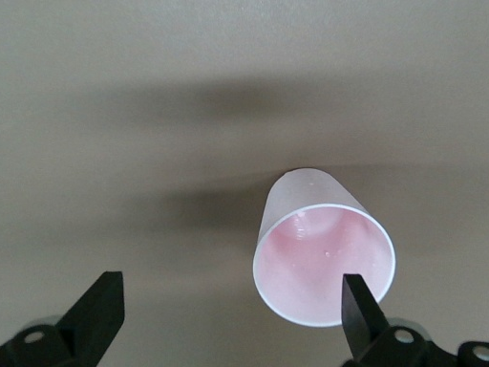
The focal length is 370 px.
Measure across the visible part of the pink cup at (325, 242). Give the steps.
Real size ≈ 8.0 cm
Edges: (266, 302), (362, 206)
Size in pixels = √((362 - 266)² + (302 - 206)²) = 136 px
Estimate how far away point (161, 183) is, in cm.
26.9
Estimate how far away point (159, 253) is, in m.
0.287
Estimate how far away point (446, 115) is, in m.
0.259
